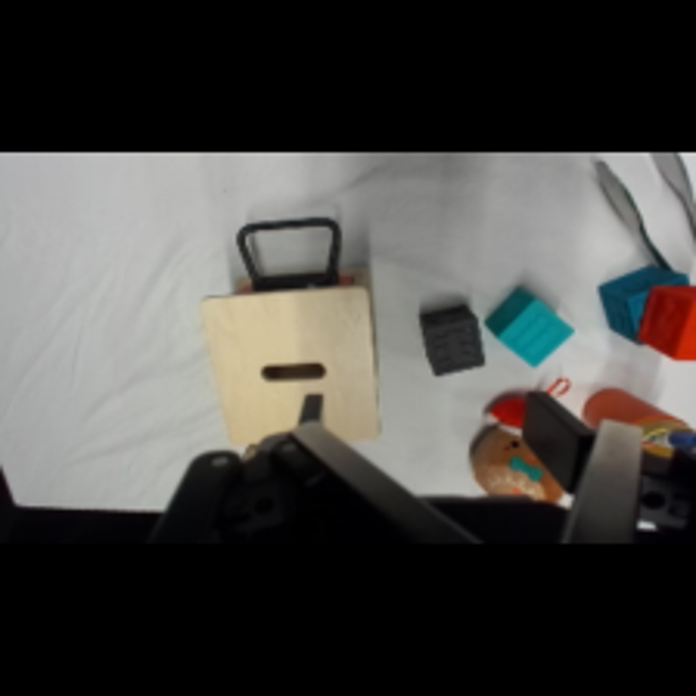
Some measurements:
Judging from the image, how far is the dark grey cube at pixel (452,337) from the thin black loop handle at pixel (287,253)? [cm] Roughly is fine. Estimated: 21 centimeters.
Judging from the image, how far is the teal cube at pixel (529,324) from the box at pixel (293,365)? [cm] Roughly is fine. Estimated: 25 centimeters.
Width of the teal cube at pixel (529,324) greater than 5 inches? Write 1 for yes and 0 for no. 0
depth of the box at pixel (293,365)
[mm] 388 millimeters from the camera.
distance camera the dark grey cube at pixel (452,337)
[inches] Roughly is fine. Maybe 16 inches.
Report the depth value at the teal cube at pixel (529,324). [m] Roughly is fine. That's 0.39 meters.
